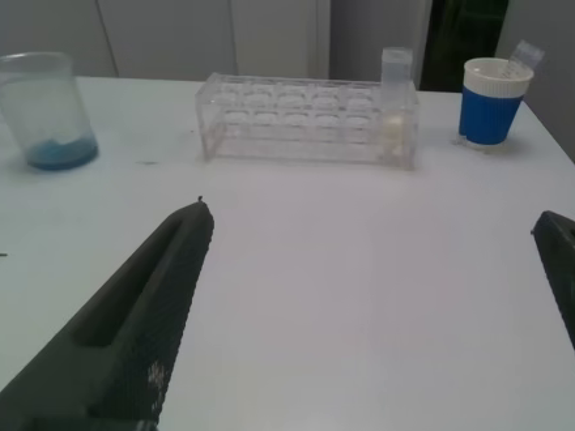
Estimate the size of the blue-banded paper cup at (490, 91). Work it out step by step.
Real span ≈ 10.3 cm
Endpoints: (471, 141), (503, 59)
Apparent span = √((503 - 471)² + (141 - 59)²) = 88 px
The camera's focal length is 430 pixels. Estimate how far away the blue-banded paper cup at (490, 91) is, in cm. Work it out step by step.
Distance = focal length × real span / apparent span = 430 × 10.3 / 88 = 50.3 cm
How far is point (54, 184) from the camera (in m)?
0.437
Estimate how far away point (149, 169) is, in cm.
46.4
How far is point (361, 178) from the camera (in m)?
0.462
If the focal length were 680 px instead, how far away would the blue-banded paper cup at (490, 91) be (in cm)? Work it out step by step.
Distance = focal length × real span / apparent span = 680 × 10.3 / 88 = 79.6 cm
